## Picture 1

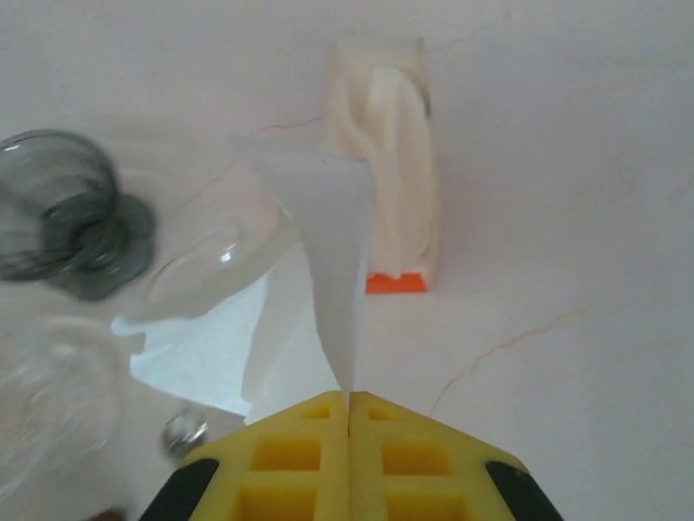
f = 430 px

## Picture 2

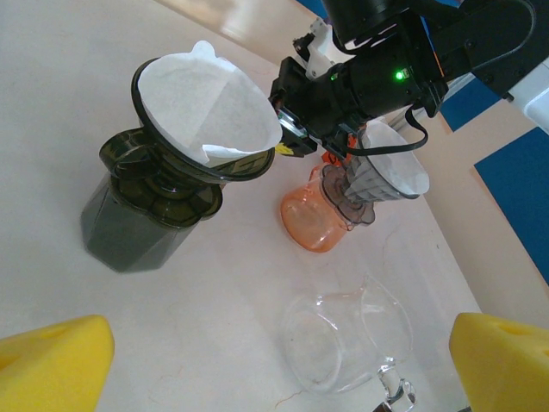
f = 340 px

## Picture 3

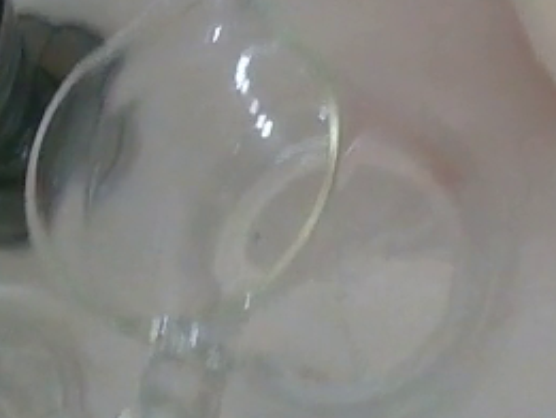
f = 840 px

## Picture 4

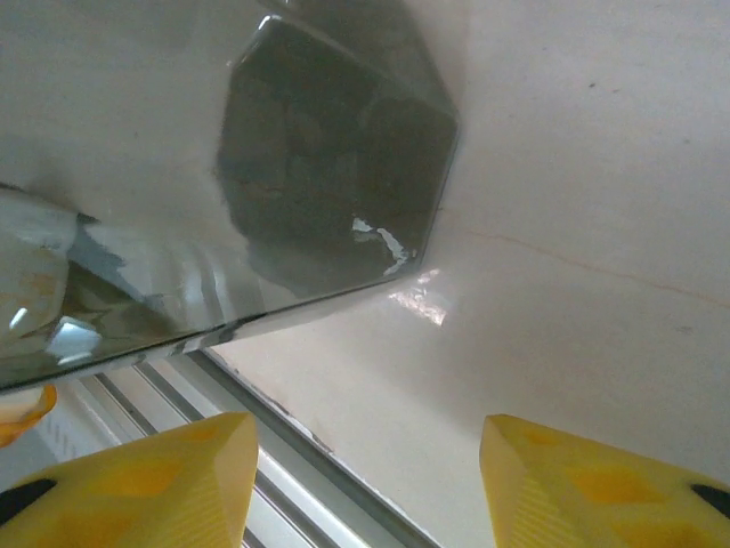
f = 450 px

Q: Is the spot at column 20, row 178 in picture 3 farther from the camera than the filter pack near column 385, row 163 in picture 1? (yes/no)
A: yes
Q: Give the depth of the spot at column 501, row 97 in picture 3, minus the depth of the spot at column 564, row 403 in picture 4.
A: 0.176 m
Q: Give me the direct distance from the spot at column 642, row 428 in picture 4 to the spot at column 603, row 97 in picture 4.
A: 0.069 m
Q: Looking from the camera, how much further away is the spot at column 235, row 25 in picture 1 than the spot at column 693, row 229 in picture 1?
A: 0.059 m
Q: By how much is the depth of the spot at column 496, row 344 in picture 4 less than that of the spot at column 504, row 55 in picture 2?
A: 0.106 m
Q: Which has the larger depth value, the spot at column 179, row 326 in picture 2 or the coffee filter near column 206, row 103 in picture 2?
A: the spot at column 179, row 326 in picture 2
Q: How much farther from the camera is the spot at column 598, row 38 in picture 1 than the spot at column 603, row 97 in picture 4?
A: 0.322 m
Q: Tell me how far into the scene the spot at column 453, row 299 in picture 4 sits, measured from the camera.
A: 0.114 m
